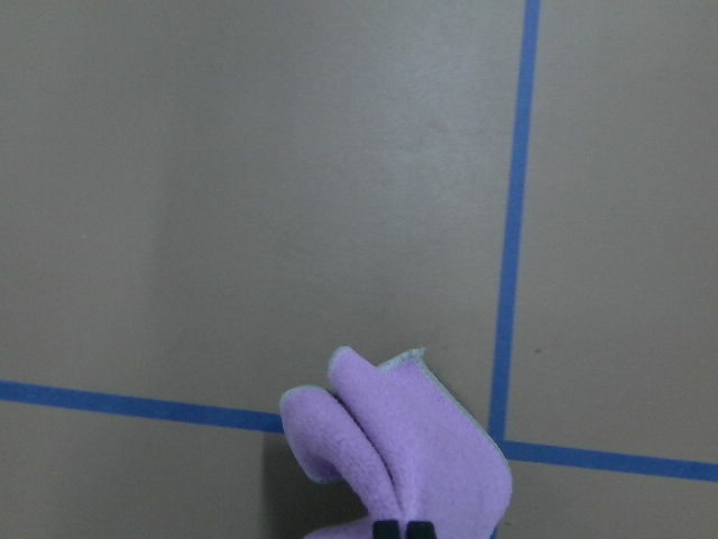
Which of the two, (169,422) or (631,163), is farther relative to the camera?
(631,163)

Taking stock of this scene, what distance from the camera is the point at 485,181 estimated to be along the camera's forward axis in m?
0.330

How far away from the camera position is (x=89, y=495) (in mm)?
280

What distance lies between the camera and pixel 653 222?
1.095ft

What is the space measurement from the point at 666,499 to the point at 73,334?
0.357m

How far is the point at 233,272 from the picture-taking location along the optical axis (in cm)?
30.8

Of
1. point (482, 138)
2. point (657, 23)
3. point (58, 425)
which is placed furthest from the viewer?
point (657, 23)

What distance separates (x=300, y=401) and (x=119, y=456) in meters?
0.128

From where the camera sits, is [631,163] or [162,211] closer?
[162,211]

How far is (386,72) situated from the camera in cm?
33.8

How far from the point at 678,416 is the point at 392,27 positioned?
0.996ft

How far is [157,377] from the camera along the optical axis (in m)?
0.294

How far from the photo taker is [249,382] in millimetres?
297

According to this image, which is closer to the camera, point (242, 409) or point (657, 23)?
point (242, 409)

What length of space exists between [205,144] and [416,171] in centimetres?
13.2

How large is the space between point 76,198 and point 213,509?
19.6 centimetres

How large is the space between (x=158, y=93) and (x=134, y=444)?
0.687ft

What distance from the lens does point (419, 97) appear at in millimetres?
337

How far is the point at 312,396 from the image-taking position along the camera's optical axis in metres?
0.229

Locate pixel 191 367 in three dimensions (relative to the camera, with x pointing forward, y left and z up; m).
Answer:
(0.296, 0.097, -0.057)

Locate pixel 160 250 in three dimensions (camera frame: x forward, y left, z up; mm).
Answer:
(307, 118, 10)

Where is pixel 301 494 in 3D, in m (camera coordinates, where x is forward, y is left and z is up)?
(0.288, 0.033, -0.126)

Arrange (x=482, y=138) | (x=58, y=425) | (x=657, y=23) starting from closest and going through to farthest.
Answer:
(x=58, y=425)
(x=482, y=138)
(x=657, y=23)
